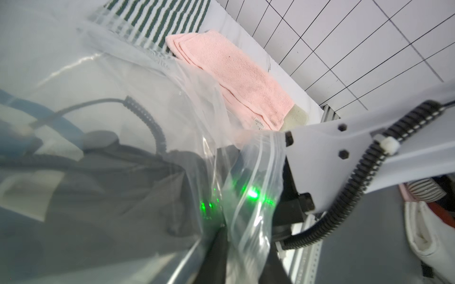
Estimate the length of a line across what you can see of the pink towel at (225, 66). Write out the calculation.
Real size ≈ 31.6 cm
Endpoints: (192, 32), (281, 126)
Apparent size = sqrt((281 - 192)^2 + (126 - 32)^2) = 129 px
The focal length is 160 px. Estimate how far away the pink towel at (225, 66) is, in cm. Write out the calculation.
Depth = focal length * real size / apparent size = 160 * 31.6 / 129 = 39.2 cm
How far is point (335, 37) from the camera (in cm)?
47.7
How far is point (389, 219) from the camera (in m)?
0.53
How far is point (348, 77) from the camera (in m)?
0.53
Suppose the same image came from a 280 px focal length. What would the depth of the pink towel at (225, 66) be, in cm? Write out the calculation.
Depth = focal length * real size / apparent size = 280 * 31.6 / 129 = 68.6 cm
